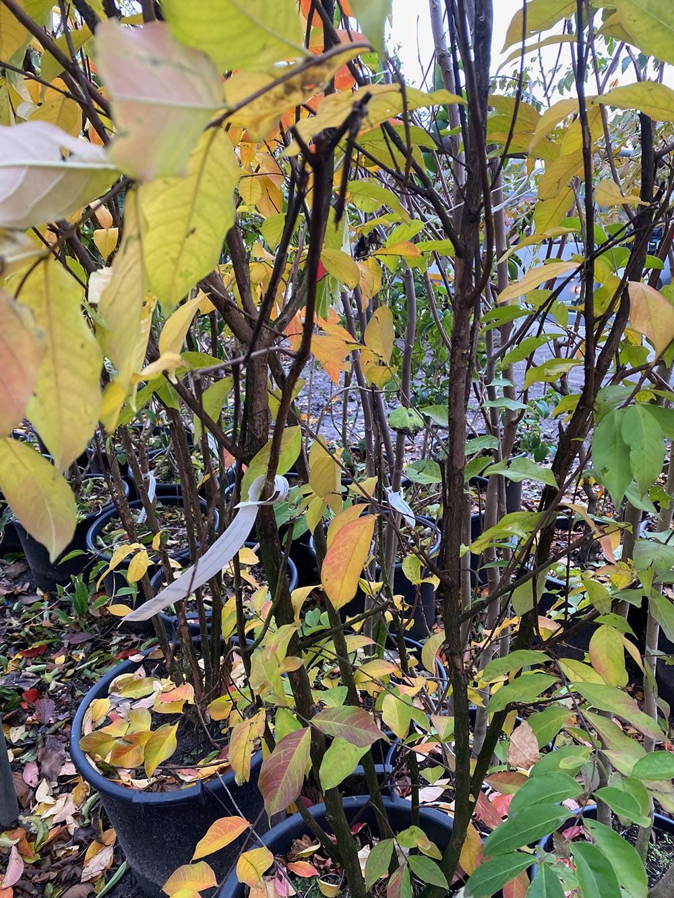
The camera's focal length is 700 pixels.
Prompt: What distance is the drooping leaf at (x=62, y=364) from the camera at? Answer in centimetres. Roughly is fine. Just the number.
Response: 29

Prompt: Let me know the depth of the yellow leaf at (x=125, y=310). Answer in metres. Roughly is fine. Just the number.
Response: 0.28

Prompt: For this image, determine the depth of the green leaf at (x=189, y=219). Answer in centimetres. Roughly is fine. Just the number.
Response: 28

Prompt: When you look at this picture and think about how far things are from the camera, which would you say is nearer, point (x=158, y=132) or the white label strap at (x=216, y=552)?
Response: point (x=158, y=132)

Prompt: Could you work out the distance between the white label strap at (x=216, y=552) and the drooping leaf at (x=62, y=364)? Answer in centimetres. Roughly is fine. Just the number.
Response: 25

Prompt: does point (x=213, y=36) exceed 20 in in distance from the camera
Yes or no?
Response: no

